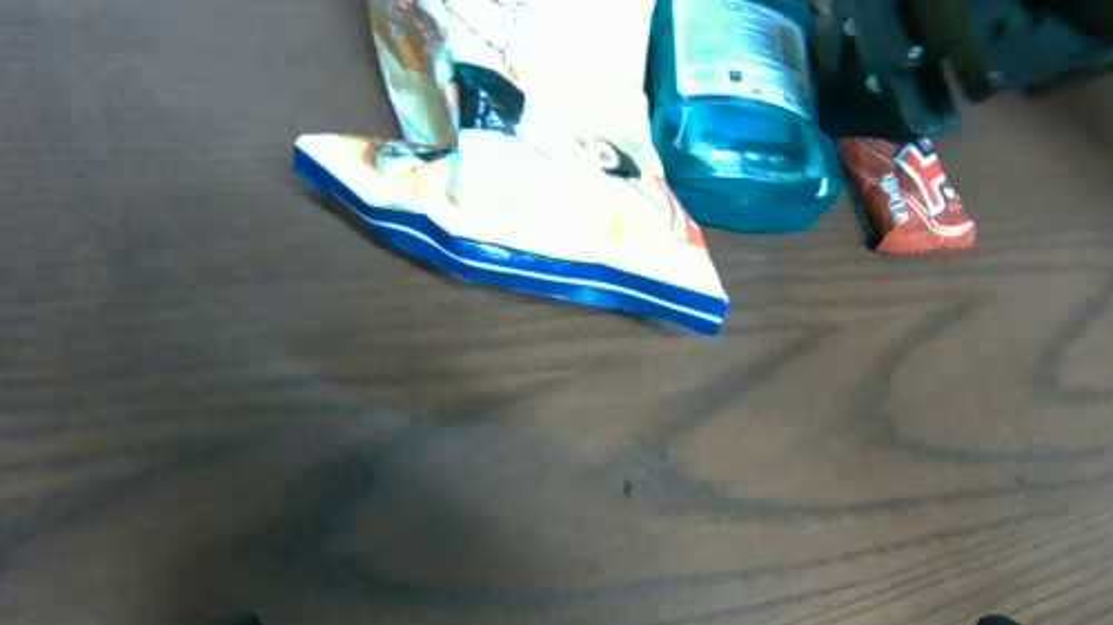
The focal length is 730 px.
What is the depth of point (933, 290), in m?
0.316
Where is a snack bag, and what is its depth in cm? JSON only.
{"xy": [913, 214], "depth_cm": 30.1}
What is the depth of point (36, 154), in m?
0.221
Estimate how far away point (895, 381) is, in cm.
29.0
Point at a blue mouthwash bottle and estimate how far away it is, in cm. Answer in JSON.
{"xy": [746, 147], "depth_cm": 26.9}
